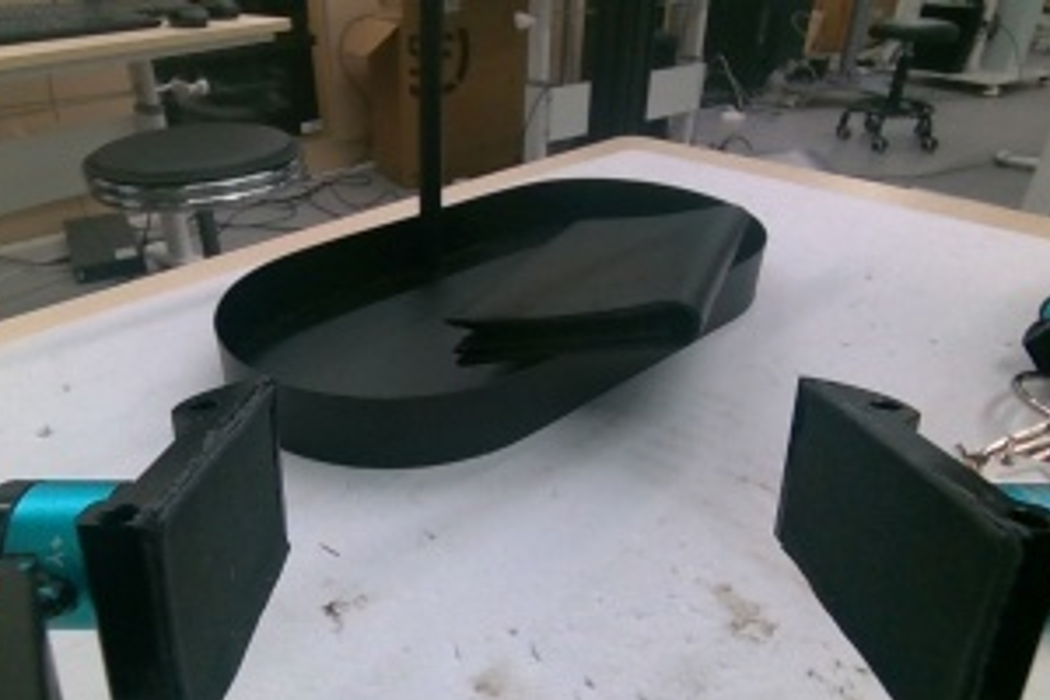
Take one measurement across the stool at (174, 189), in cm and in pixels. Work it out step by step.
Actual size ≈ 24.0 cm
Edge pixels: (92, 189), (271, 189)
Size in the image = 271 - 92 = 179 px
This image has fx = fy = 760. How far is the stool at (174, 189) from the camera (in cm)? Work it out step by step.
Distance from the camera = focal length · actual size / size in the image = 760 · 24.0 / 179 = 101.9 cm
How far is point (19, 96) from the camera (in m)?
1.778
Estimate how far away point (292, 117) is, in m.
2.747
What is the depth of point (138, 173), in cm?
102.5
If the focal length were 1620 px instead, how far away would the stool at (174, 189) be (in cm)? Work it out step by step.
Distance from the camera = focal length · actual size / size in the image = 1620 · 24.0 / 179 = 217.2 cm
